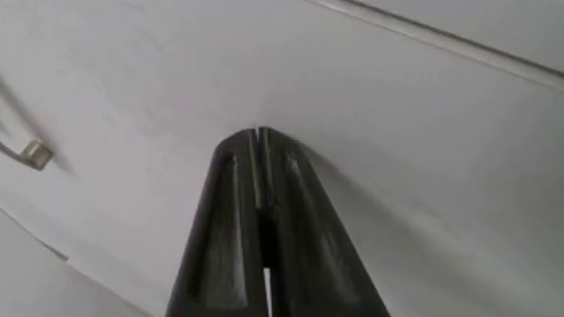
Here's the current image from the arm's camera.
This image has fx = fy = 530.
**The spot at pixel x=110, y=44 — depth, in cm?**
About 16.2 cm

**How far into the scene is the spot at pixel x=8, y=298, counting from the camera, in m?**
About 0.963 m

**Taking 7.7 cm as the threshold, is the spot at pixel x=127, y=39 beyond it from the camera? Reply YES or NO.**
YES

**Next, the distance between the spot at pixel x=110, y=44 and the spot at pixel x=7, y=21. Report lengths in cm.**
About 5.1 cm

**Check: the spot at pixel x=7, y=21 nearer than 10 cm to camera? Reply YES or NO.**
NO

